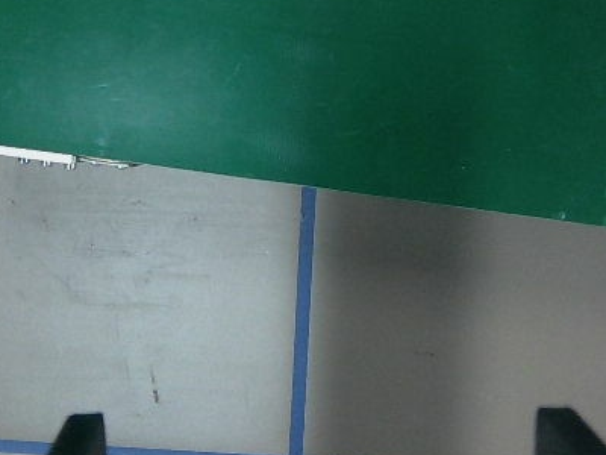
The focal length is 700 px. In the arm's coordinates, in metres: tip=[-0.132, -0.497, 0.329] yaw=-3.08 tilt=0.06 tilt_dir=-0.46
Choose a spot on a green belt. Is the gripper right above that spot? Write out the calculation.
Green belt: pixel (137, 34)
Going straight down, the gripper lands at: (302, 219)
Gap right in the image ≈ -0.098 m
Gap up in the image ≈ 0.121 m
Image right, in the arm's axes = (cos(yaw), sin(yaw)) = (cos(-3.08), sin(-3.08)) = (-0.998, -0.062)
Image up, in the arm's axes = (-sin(yaw), cos(yaw)) = (0.062, -0.998)
Move = gap right × image right + gap up × image up = -0.098 × (-0.998, -0.062) + 0.121 × (0.062, -0.998) = (0.105, -0.115) m
Target = tip + move = (-0.132, -0.497) + (0.105, -0.115) = (-0.027, -0.612) m
Length of the move = √(0.105² + (-0.115)²) = 0.156 m
Lined up (within 0.02 m)? 0.156 ≥ 0.02, so no
